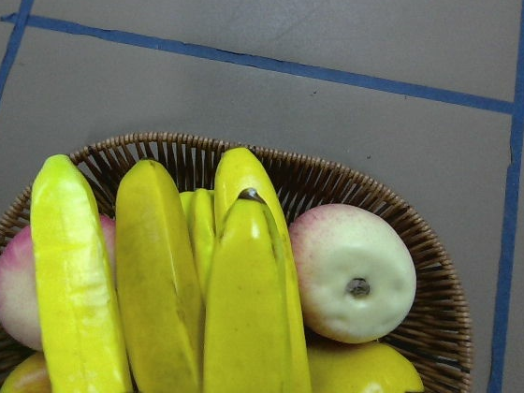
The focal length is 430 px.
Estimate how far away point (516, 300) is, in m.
0.308
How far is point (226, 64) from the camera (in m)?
0.338
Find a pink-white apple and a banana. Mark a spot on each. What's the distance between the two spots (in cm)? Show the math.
Pink-white apple: at (356, 269), depth ≈ 23.4 cm
Banana: at (156, 278), depth ≈ 21.1 cm
Offset in the image plane ≈ 10.4 cm
Depth offset = 23.4 - 21.1 = 2.3 cm
Straight-line distance = √(offset in the image plane² + depth offset²) = √(10.4² + 2.3²) = 10.7 cm
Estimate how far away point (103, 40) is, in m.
0.342
